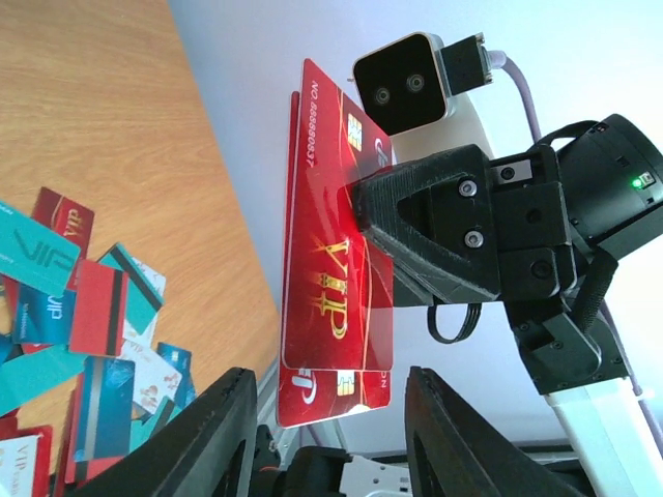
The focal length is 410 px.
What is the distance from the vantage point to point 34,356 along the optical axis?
0.320 metres

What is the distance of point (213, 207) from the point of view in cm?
59.5

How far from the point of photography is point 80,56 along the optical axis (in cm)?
42.8

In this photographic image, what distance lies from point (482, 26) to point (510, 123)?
0.135 meters

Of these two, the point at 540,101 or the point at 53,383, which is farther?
the point at 540,101

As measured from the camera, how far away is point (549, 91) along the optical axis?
54.4 cm

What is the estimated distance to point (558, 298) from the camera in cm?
24.1

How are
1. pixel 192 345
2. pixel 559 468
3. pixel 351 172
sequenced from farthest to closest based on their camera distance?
pixel 192 345 → pixel 559 468 → pixel 351 172

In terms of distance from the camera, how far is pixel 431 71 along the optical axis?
0.190 meters

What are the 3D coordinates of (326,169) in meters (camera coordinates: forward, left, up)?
(0.116, 0.000, 0.022)

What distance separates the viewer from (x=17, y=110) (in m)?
0.352

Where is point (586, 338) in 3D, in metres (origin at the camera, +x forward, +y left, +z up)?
(0.246, -0.158, -0.057)

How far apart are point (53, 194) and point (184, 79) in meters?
0.307

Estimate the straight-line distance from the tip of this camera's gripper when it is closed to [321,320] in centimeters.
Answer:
1.8

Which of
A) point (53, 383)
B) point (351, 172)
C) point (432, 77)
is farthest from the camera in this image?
point (53, 383)

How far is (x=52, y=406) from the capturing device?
0.325 meters

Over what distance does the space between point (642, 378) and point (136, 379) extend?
0.726m

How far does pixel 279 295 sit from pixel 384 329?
23.98 inches

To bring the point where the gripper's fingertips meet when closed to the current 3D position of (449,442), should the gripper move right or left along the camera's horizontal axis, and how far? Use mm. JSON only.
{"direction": "right", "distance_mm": 18}

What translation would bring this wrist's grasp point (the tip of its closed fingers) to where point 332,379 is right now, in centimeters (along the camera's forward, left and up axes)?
(1.1, 0.0, -0.1)

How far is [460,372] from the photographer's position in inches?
28.02

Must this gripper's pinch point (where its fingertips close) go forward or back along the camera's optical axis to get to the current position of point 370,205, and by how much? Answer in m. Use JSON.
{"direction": "forward", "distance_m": 0.027}

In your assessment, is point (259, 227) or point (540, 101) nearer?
point (540, 101)

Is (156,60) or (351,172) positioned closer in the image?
(351,172)

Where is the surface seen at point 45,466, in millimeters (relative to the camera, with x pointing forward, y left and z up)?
(310, 218, -170)

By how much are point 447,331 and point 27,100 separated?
0.627 m
